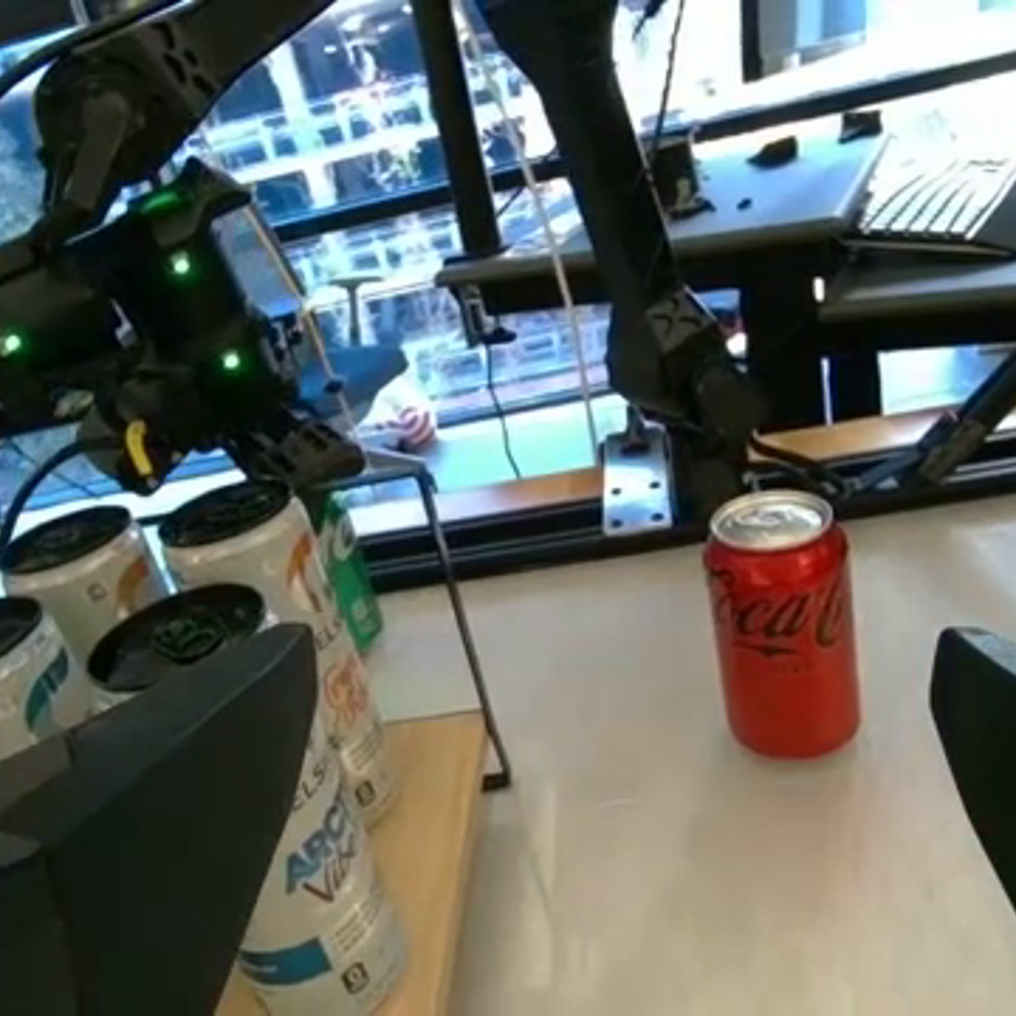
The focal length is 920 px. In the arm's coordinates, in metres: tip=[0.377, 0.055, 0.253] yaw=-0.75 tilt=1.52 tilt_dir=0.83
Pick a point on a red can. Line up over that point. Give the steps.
Red can: pixel (785, 622)
Going straight down, the gripper lands: below the image
Error right in the image ≈ 0.079 m
Error up in the image ≈ 0.263 m
Image right, in the arm's axes = (cos(yaw), sin(yaw)) = (cos(-0.75), sin(-0.75)) = (0.732, -0.682)
Image up, in the arm's axes = (-sin(yaw), cos(yaw)) = (0.682, 0.732)
Move = error right × image right + error up × image up = 0.079 × (0.732, -0.682) + 0.263 × (0.682, 0.732) = (0.237, 0.139) m
Goal = tip + move = (0.377, 0.055) + (0.237, 0.139) = (0.614, 0.194) m
Distance to move = √(0.237² + 0.139²) = 0.275 m
Lined up before the move (within 0.02 m)? 0.275 ≥ 0.02, so no
